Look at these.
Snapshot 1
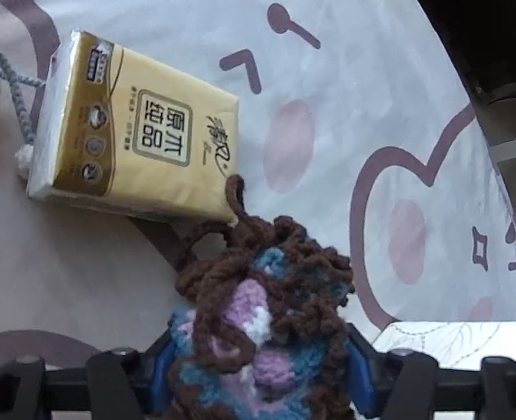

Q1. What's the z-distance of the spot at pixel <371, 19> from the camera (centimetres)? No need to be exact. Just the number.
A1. 25

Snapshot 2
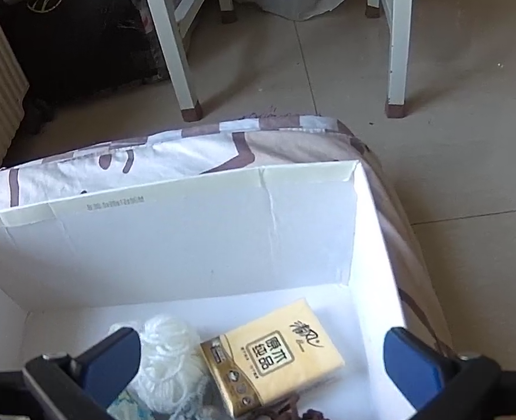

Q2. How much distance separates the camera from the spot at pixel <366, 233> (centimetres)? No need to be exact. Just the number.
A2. 21

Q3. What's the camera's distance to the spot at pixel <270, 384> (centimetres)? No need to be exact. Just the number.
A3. 23

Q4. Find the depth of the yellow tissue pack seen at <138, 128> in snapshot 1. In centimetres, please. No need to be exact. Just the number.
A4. 13

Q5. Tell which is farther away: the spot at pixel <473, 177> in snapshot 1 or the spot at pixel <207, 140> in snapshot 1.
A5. spot at pixel <473, 177> in snapshot 1

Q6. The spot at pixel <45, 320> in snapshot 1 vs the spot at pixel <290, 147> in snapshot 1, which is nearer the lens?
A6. spot at pixel <45, 320> in snapshot 1

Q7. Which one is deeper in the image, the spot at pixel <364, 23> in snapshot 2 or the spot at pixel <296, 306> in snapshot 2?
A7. spot at pixel <364, 23> in snapshot 2

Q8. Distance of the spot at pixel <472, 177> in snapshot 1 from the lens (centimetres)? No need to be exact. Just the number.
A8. 29

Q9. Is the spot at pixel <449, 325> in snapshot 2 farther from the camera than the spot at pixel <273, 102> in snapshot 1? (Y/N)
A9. Y

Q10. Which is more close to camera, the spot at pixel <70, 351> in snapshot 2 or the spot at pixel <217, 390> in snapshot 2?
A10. spot at pixel <217, 390> in snapshot 2

